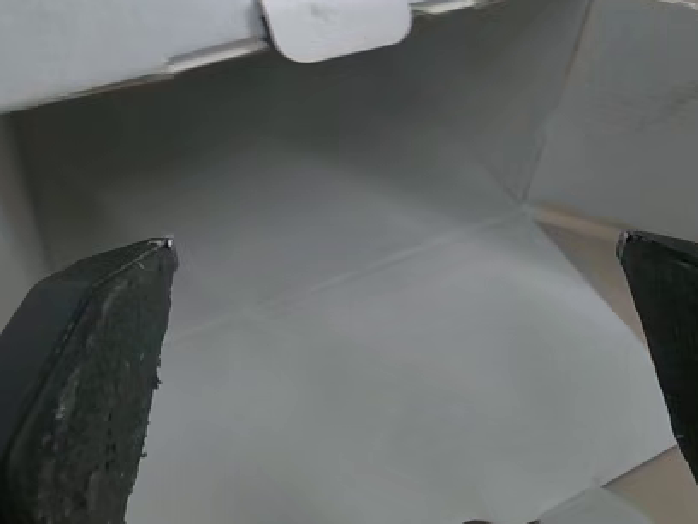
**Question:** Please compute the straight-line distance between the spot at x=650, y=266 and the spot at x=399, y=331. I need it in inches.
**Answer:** 4.4 inches.

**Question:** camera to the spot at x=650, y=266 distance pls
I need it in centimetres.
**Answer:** 9.2 centimetres.

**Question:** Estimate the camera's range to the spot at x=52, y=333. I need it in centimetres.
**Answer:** 6.6 centimetres.

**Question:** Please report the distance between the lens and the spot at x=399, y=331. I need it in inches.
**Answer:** 7.8 inches.

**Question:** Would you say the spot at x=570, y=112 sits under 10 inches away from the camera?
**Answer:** Yes.

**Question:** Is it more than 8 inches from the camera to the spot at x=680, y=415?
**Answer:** No.

